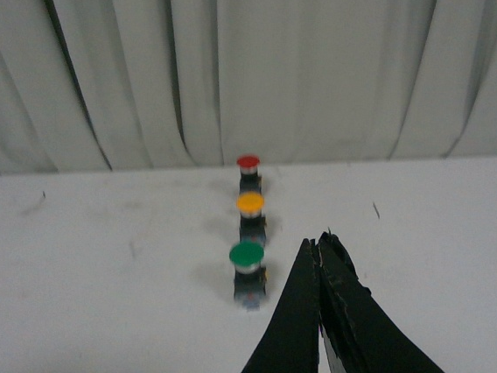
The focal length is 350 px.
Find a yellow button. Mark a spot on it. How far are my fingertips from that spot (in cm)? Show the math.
Where the fingertips would meet: pixel (299, 245), depth ~ 10.0 cm
Yellow button: pixel (250, 201), depth ~ 46.3 cm
Ahead = object depth - fingertip depth = 46.3 - 10.0 = 36.3 cm
Right of the fingertips ~ -3.6 cm
Down from the fingertips ~ 2.3 cm
Distance = sqrt(ahead**2 + right**2 + down**2) = sqrt(36.3**2 + (-3.6)**2 + 2.3**2) = 36.6 cm
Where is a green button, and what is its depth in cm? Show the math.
Location: (247, 254)
Opposite edges: (229, 254), (262, 254)
Size in the image = 262 - 229 = 33 px
Actual size ~ 3.6 cm
Distance = focal length * actual size / size in the image = 350 * 3.6 / 33 = 38.2 cm
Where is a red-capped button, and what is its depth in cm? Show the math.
Location: (247, 162)
Opposite edges: (236, 161), (259, 161)
Size in the image = 259 - 236 = 23 px
Actual size ~ 3.7 cm
Distance = focal length * actual size / size in the image = 350 * 3.7 / 23 = 56.3 cm
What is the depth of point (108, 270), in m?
0.47
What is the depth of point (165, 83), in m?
0.58
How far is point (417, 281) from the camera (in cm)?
43.7
